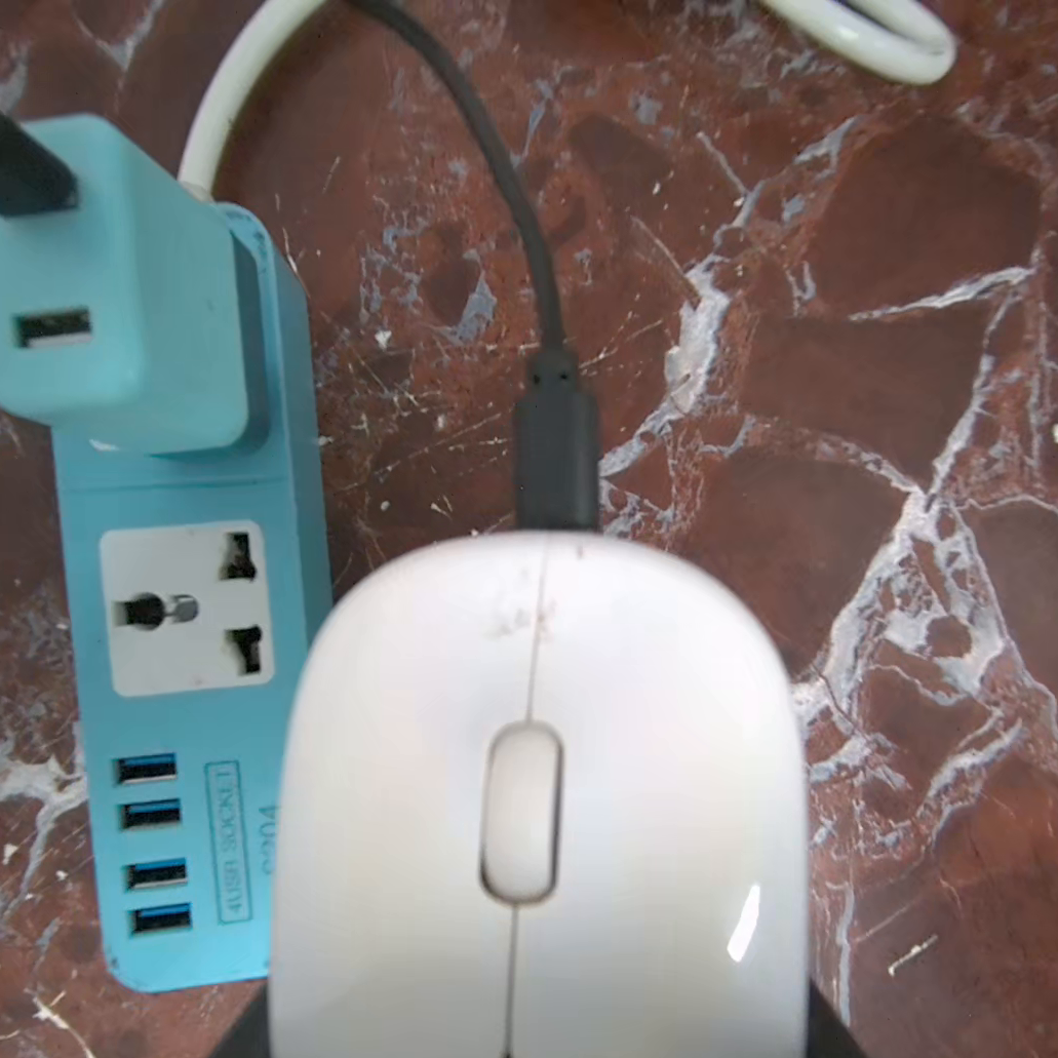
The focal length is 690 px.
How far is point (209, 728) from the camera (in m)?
0.153
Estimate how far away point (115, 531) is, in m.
0.150
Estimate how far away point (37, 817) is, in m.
0.179
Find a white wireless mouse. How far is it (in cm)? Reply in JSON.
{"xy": [536, 993], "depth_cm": 6.7}
